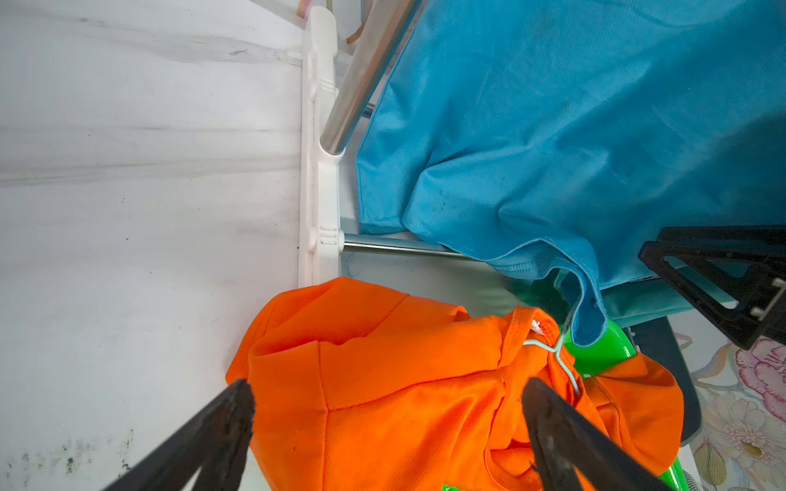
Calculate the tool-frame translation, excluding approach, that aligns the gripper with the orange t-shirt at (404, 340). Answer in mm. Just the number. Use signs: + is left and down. (-9, 31)
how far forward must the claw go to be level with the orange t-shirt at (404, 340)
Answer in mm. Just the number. 54
